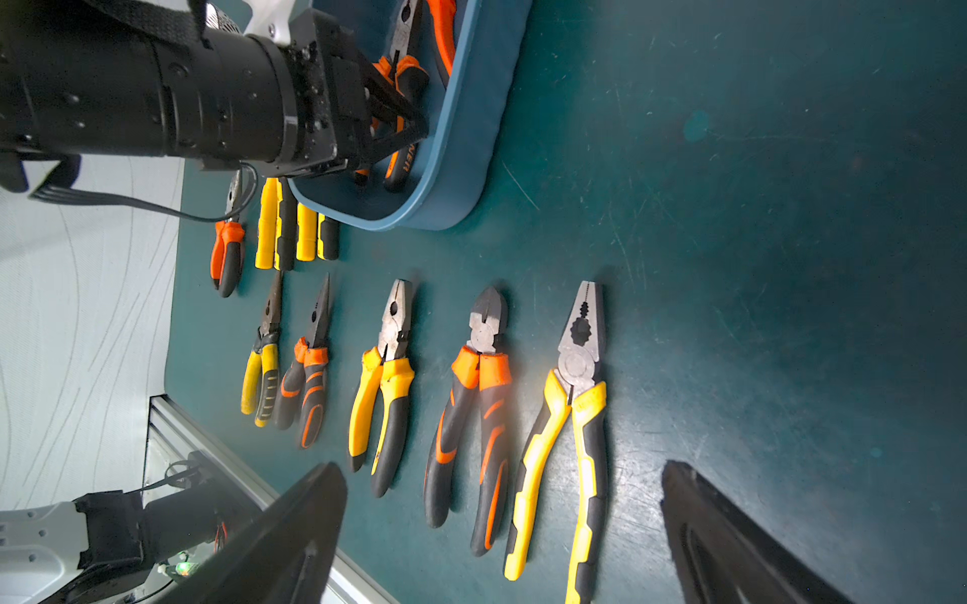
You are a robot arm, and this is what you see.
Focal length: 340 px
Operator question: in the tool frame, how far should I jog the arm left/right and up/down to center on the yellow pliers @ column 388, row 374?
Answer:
left by 3.3 inches / down by 3.2 inches
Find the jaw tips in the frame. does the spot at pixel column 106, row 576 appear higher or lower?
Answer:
lower
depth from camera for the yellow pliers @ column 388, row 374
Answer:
about 10.4 inches
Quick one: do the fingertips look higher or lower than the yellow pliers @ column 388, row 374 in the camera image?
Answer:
lower
